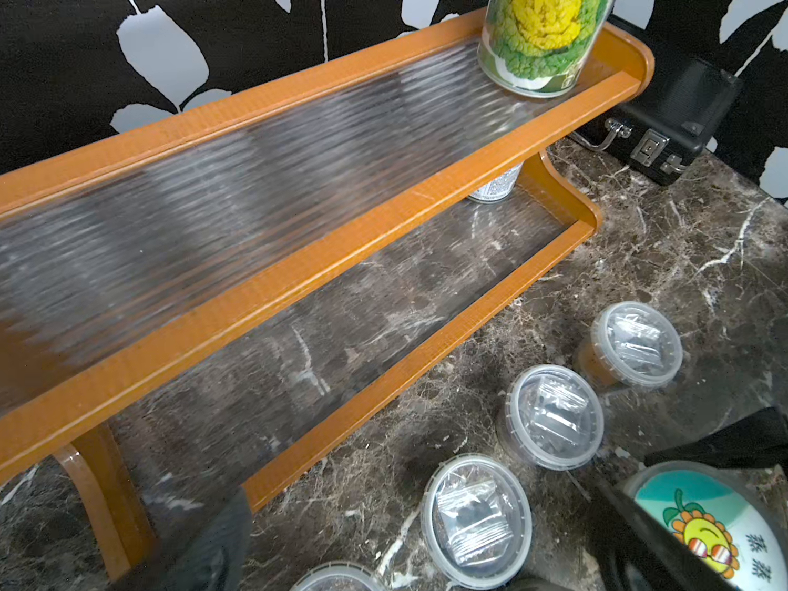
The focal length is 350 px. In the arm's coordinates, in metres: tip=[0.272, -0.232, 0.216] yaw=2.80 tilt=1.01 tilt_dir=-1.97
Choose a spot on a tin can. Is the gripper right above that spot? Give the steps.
Tin can: at (539, 36)
Going straight down, the gripper lands at: (393, 524)
Gap right in the image ≈ 0.080 m
Gap up in the image ≈ 0.259 m
Image right, in the arm's axes = (cos(yaw), sin(yaw)) = (cos(2.80), sin(2.80)) = (-0.942, 0.335)
Image up, in the arm's axes = (-sin(yaw), cos(yaw)) = (-0.335, -0.942)
Move = gap right × image right + gap up × image up = 0.080 × (-0.942, 0.335) + 0.259 × (-0.335, -0.942) = (-0.162, -0.217) m
Goal = tip + move = (0.272, -0.232) + (-0.162, -0.217) = (0.110, -0.449) m
Distance to move = √((-0.162)² + (-0.217)²) = 0.271 m
Lined up (within 0.02 m)? 0.271 ≥ 0.02, so no
